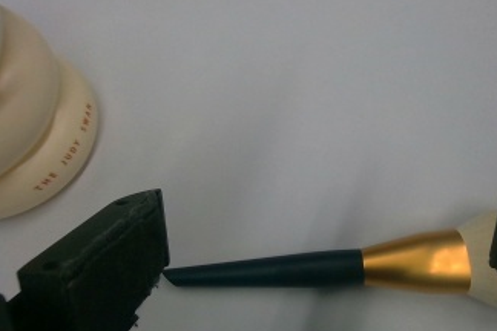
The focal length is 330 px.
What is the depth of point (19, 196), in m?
0.166
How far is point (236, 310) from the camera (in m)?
0.166
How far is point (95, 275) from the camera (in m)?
0.060
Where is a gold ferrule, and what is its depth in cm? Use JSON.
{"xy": [419, 262], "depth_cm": 15.0}
